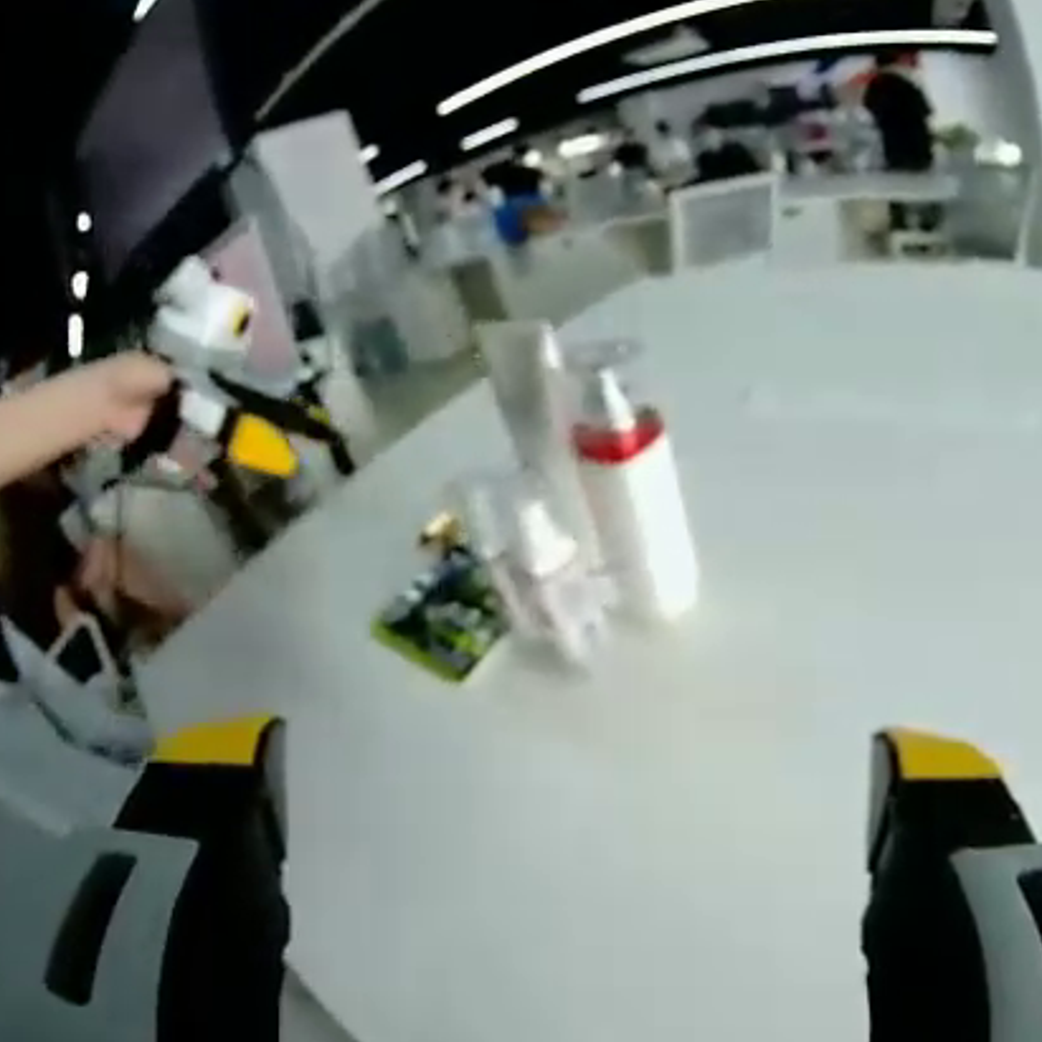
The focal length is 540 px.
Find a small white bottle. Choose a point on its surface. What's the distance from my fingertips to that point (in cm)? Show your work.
Where the fingertips would meet: pixel (609, 703), depth: about 12.8 cm
Small white bottle: pixel (619, 434), depth: about 25.0 cm
Ahead = object depth - fingertip depth = 25.0 - 12.8 = 12.2 cm
Right of the fingertips: about 1.4 cm
Down from the fingertips: about -7.8 cm
Straight-line distance = sqrt(ahead^2 + right^2 + down^2) = sqrt(12.2^2 + 1.4^2 + (-7.8)^2) = 14.5 cm
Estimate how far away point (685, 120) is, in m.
3.678
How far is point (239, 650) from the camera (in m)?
0.411
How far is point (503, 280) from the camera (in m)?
2.938
